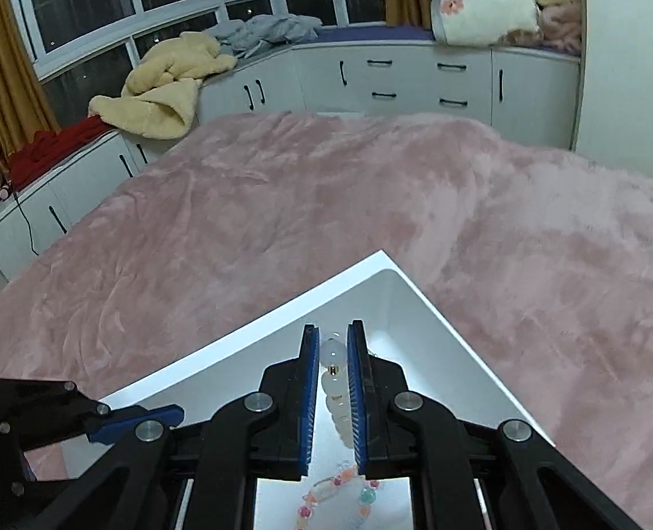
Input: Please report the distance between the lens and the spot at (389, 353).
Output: 0.31 meters
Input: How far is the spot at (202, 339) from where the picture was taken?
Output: 0.38 meters
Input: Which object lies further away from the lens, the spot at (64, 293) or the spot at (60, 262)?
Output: The spot at (60, 262)
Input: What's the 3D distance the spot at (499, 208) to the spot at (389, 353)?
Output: 0.27 meters
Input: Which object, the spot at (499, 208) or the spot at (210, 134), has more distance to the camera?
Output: The spot at (210, 134)
